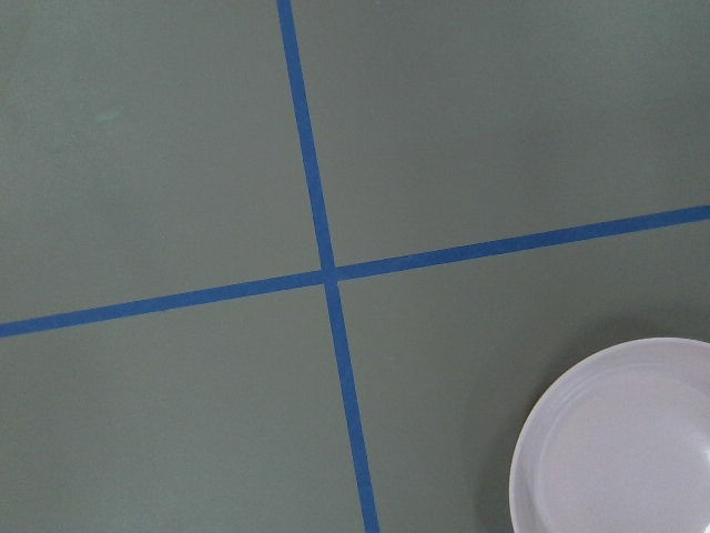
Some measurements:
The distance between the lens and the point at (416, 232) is 0.366 m.
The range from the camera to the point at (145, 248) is 0.376 m.
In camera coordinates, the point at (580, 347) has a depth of 0.358 m.
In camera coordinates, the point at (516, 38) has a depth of 0.364 m.
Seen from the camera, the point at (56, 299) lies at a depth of 0.380 m.
